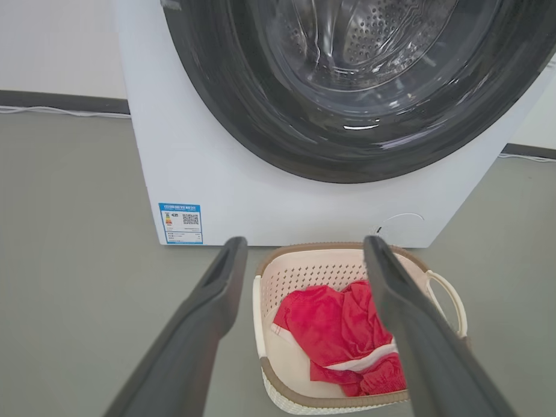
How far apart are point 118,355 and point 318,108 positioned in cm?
49.1

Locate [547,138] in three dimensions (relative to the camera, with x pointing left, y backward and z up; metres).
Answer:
(-1.063, -1.028, 0.276)

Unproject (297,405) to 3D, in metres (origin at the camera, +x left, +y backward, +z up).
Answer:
(-0.023, -0.346, -0.232)

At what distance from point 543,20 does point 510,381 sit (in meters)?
0.59

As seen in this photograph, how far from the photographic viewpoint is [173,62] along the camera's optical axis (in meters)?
0.36

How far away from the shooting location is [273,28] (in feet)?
1.17

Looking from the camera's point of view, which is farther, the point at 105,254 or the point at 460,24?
the point at 105,254

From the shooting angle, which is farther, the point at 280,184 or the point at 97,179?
the point at 97,179

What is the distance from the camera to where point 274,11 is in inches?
13.61

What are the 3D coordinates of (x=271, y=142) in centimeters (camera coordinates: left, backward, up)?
(1.0, -42.8, 9.6)

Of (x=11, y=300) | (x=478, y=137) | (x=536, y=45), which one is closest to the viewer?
(x=536, y=45)

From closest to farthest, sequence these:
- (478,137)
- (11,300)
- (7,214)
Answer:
(478,137) → (11,300) → (7,214)

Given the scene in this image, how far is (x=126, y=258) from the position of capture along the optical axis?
61.2 cm

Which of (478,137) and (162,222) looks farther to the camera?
(162,222)

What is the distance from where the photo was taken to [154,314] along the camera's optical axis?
1.768 feet

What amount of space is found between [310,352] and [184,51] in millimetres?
466

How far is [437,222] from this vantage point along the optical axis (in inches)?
24.68

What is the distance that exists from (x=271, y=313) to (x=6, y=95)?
3.619 feet

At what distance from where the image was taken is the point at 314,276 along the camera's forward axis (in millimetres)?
531

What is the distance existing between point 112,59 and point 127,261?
669 mm

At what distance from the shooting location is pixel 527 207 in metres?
0.84

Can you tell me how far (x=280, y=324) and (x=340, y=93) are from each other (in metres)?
0.40

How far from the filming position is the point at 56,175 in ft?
2.48
